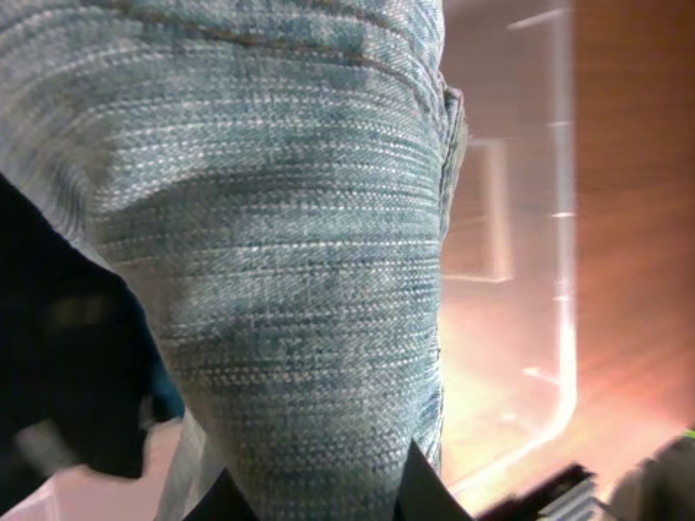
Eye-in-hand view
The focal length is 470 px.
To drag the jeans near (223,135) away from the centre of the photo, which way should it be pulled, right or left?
Left.
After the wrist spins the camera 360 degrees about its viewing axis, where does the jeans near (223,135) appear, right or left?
Left.
